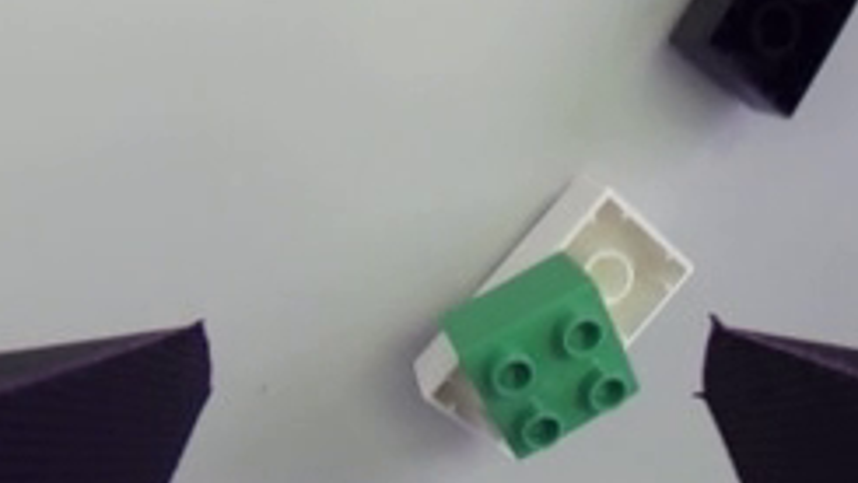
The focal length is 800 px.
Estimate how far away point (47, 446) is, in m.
0.068
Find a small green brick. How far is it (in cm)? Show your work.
Pixel: (544, 369)
Edges: (477, 391), (607, 316)
Size in the image = sqrt((607 - 477)**2 + (391 - 316)**2) = 150 px
Physical size ~ 3.0 cm
Distance from the camera = focal length * physical size / size in the image = 800 * 3.0 / 150 = 16.0 cm
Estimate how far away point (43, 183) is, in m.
0.175
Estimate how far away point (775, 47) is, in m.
0.179
